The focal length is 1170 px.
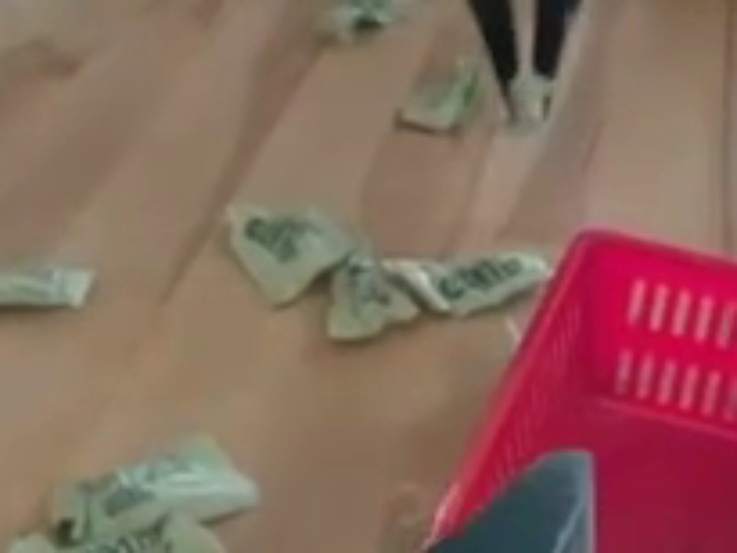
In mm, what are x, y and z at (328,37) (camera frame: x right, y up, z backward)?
(-15, 109, -560)

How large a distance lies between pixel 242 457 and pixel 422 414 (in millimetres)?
53

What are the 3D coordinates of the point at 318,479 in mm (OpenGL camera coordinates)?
(-13, -58, -345)

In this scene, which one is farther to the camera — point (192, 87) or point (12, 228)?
point (192, 87)

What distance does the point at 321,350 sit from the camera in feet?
1.280

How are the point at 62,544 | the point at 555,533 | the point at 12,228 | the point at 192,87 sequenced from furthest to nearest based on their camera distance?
the point at 192,87, the point at 12,228, the point at 62,544, the point at 555,533

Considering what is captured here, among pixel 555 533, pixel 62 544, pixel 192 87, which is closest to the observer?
pixel 555 533

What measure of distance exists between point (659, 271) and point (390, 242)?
0.122 m

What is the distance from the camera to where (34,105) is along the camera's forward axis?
50.7 cm

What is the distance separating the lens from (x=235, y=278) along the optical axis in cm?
42.0

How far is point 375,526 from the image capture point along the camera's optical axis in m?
0.330

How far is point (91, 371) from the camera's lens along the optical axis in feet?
1.255

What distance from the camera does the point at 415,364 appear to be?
1.254ft

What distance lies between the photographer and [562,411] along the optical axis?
1.136ft

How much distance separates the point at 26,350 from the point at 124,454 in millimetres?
57

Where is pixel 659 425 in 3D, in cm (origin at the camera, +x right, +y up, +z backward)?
(9.0, -4.6, -35.5)

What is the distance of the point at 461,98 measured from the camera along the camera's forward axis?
51.5 cm

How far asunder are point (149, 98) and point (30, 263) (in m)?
0.116

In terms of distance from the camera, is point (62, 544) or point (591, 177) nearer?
point (62, 544)

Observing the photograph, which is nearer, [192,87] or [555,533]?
[555,533]

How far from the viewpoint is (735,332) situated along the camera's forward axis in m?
0.336

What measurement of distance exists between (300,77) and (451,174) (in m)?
0.096
